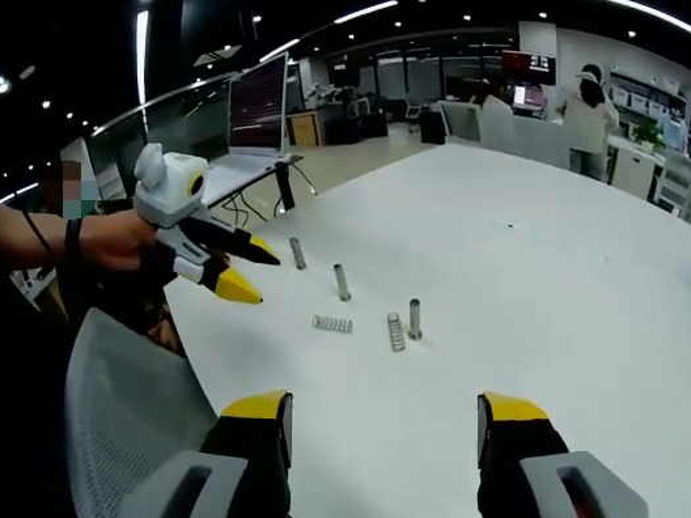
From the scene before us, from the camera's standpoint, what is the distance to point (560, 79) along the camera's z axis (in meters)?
2.21

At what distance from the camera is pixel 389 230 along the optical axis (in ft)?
1.75

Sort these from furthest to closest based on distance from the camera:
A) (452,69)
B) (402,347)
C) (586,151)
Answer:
(452,69) > (586,151) > (402,347)

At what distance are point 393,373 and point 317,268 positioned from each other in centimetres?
24.0

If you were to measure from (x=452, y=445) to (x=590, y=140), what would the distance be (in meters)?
2.56

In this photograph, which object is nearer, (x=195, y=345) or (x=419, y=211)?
(x=195, y=345)

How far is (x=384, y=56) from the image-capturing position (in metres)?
4.54

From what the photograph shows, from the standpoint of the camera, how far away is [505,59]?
85.78 inches

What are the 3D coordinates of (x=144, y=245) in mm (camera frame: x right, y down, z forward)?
(-218, -19, 241)

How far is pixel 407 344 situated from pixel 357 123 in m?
5.09

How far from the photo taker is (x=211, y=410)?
29.8cm

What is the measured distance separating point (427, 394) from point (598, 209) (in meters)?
0.69

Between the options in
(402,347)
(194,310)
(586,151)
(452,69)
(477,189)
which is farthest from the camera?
(452,69)

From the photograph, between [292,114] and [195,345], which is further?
[292,114]

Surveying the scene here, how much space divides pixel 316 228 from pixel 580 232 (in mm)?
582

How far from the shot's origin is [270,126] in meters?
0.56

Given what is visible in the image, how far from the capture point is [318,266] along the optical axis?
47.7cm

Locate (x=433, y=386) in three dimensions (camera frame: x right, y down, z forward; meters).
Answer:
(0.091, 0.135, 0.259)

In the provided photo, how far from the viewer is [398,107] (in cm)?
485.0

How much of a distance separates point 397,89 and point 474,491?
5947 mm

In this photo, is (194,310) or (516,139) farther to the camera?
(516,139)

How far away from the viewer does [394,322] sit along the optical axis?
340 mm

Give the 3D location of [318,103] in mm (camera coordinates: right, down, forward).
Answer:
(-608, -3084, 4889)
